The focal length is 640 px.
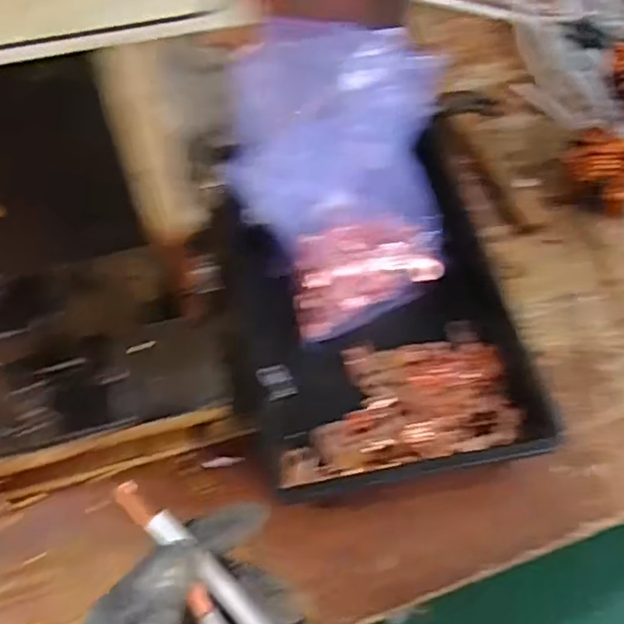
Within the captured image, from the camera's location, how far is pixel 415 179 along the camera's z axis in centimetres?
62.4

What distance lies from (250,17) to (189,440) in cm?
42.6

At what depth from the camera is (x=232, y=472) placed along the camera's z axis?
21.90 inches

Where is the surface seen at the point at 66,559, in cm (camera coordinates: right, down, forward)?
(-19.8, 19.9, 53.0)

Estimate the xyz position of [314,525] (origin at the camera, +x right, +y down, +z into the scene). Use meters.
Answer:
(0.002, 0.172, 0.529)

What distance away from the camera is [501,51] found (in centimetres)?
84.9

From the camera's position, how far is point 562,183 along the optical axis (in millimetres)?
714

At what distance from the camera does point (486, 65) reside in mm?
840

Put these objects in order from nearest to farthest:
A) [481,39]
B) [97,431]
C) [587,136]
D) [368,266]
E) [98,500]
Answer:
1. [97,431]
2. [98,500]
3. [368,266]
4. [587,136]
5. [481,39]

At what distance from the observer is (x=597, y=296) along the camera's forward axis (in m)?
0.64

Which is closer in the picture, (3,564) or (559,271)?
(3,564)

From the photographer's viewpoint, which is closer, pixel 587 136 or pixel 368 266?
pixel 368 266

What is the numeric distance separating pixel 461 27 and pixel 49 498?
30.64 inches

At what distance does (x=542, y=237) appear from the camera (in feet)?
2.26

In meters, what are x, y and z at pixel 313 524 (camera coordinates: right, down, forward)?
(0.001, 0.171, 0.530)

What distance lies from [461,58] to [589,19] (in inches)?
6.60

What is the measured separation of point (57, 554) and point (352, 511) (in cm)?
24.2

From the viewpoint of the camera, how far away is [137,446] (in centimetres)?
56.0

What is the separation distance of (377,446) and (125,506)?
0.22 meters

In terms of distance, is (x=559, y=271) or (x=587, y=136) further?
(x=587, y=136)

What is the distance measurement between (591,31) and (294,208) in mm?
492

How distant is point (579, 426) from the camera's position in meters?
0.59

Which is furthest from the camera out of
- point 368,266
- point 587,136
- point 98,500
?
point 587,136
